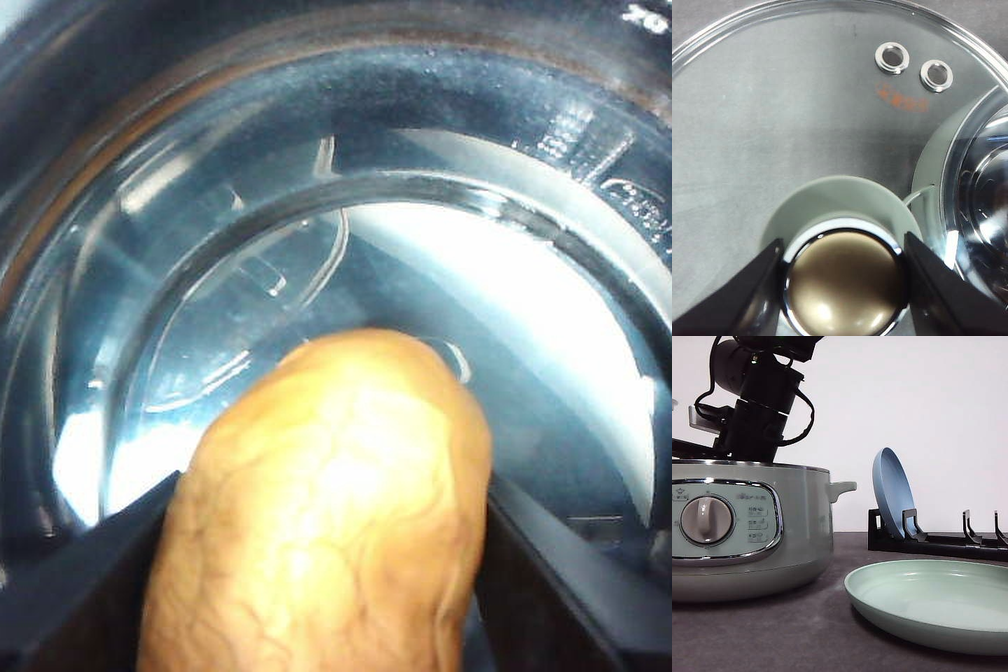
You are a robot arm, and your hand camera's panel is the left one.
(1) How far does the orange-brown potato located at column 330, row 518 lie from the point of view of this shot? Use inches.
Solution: The depth of the orange-brown potato located at column 330, row 518 is 3.0 in.
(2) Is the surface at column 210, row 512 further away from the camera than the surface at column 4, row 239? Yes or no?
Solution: no
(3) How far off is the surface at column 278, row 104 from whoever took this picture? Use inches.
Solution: Measured from the camera, the surface at column 278, row 104 is 5.2 in away.
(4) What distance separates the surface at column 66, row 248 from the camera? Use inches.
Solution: The distance between the camera and the surface at column 66, row 248 comes out to 5.4 in.
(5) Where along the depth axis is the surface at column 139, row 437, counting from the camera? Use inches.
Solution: The depth at the surface at column 139, row 437 is 6.1 in.
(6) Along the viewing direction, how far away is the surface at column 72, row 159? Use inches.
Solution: The range from the camera to the surface at column 72, row 159 is 5.0 in.
